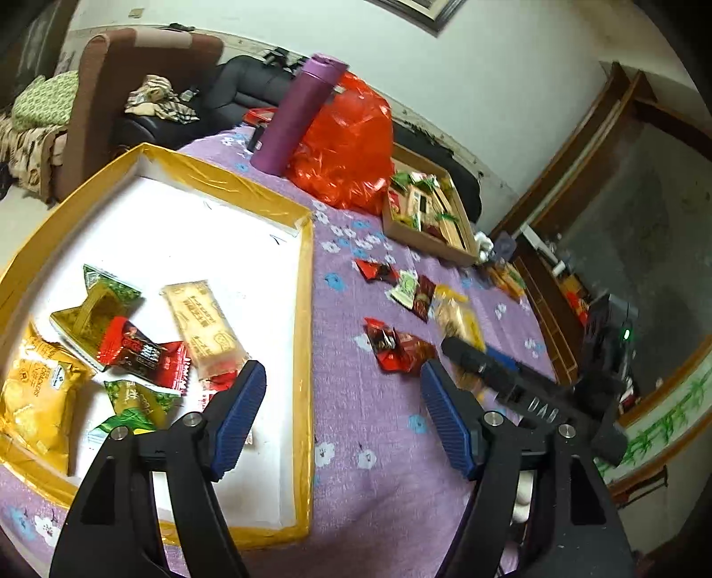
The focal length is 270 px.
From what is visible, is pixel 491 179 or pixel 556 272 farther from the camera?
pixel 491 179

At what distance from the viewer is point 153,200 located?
229mm

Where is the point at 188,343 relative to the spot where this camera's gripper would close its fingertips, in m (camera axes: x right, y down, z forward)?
(-0.098, -0.002, 0.023)

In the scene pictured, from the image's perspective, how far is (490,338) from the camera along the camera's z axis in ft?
1.353

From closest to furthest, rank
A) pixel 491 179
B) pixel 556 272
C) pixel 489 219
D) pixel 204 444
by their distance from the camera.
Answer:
pixel 204 444
pixel 556 272
pixel 491 179
pixel 489 219

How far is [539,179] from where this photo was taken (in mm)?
1351

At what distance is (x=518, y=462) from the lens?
0.177ft

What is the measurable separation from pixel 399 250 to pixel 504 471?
1.346ft

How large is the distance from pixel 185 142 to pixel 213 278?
1192 millimetres

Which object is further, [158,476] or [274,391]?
[274,391]

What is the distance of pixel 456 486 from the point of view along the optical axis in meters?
0.202

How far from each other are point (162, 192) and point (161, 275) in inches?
4.77

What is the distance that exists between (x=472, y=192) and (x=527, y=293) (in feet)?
2.435

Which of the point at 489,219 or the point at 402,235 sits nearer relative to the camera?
the point at 402,235

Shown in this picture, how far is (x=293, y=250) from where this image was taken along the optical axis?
0.306 meters

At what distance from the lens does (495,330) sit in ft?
1.519

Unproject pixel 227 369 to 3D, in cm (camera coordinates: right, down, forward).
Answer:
(-7.6, 5.1, 16.5)

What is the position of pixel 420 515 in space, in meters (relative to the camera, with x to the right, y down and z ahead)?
(0.065, 0.187, 0.167)

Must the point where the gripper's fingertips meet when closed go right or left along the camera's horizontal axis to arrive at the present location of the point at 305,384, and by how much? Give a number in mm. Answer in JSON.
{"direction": "left", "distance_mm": 23}

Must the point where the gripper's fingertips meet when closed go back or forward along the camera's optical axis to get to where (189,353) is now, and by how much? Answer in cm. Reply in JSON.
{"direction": "forward", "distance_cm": 2.3}

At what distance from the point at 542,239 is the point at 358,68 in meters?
1.532

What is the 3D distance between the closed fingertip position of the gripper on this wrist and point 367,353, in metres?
0.141

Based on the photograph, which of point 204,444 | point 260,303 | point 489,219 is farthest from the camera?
point 489,219

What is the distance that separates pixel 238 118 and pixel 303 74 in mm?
1145

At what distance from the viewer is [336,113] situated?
38.1 cm

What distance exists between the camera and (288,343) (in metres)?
0.223

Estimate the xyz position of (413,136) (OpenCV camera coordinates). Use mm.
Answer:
(421, -934, 1424)
